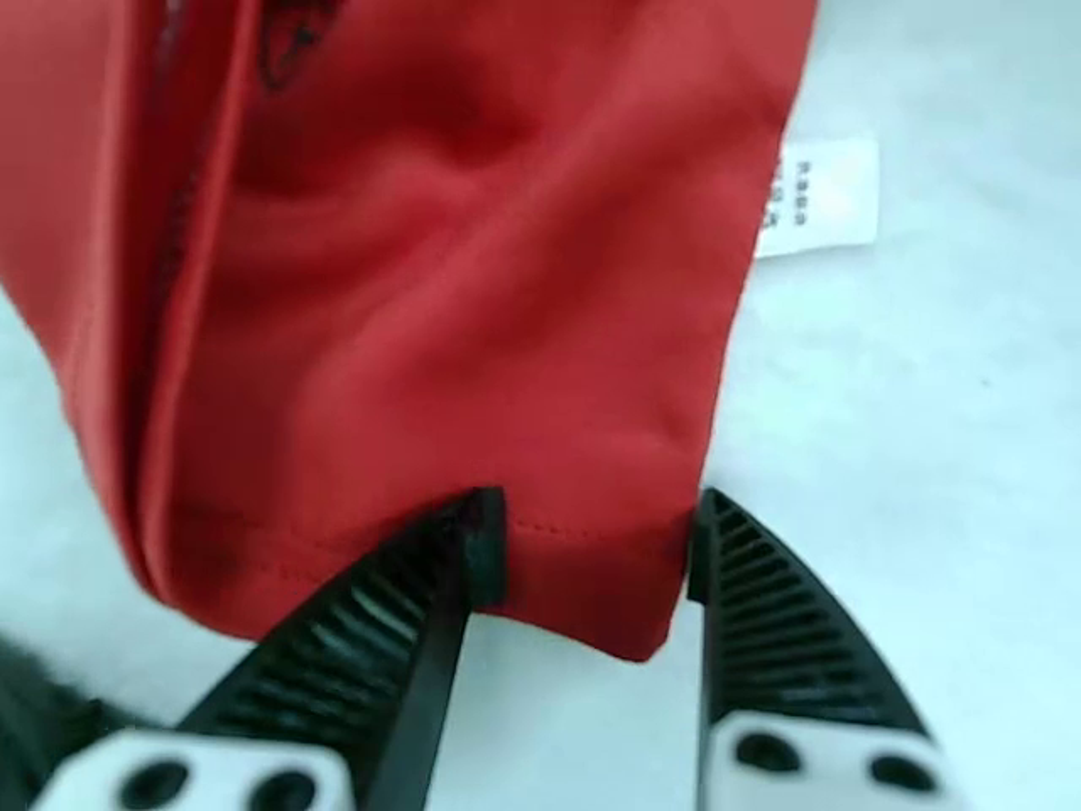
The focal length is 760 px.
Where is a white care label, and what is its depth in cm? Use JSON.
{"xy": [818, 200], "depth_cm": 10.4}
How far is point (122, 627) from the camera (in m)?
0.139
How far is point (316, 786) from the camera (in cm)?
7.1
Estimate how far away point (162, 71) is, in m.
0.095
